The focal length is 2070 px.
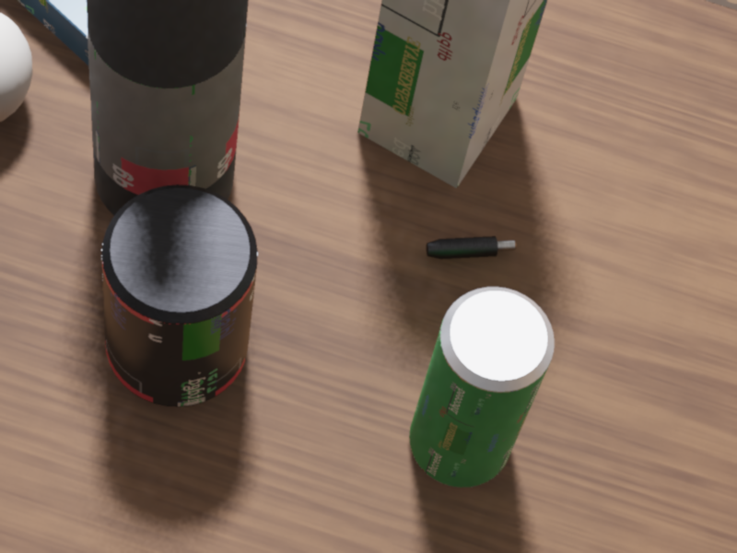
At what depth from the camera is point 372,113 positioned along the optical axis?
1.119 meters

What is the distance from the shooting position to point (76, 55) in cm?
114.9

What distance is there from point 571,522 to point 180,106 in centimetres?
29.2

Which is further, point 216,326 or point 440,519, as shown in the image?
point 440,519

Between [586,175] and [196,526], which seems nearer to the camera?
[196,526]

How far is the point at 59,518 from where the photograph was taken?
1.030 metres

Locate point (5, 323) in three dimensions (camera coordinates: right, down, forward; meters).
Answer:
(-0.188, 0.024, 1.074)

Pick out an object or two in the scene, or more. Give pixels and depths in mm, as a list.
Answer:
- can (178, 294): 969 mm

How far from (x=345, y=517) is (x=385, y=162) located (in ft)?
0.681

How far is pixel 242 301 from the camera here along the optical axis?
0.984 m

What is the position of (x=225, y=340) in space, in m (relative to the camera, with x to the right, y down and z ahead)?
(-0.070, 0.031, 1.005)

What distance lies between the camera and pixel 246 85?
3.777ft

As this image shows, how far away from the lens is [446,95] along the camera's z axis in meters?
1.065

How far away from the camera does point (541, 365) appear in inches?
37.26

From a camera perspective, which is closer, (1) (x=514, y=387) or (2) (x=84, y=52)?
(1) (x=514, y=387)

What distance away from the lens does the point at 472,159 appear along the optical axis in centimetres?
113.1

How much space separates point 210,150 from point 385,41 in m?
0.106

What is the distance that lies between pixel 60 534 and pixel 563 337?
28.4 cm
